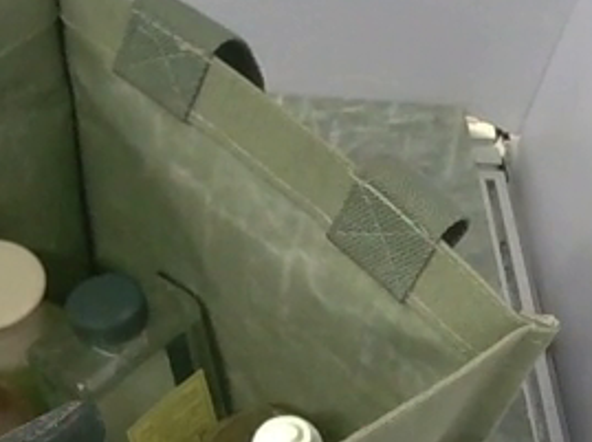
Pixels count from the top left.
I'm wondering whether the black cap at (x=106, y=311) is less wide than 5 cm.
A) Yes B) No
A
Tell me the distance from the viewpoint to the black cap at (x=106, y=311).
A) 69.6 cm B) 21.6 cm C) 38.8 cm
C
